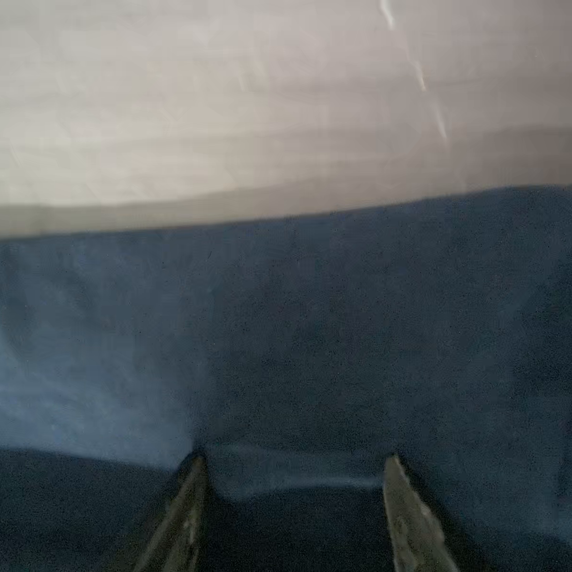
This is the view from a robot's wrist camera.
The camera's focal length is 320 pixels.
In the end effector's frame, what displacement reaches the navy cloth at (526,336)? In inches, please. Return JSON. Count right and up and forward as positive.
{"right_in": 2.4, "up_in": 1.5, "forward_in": 0.3}
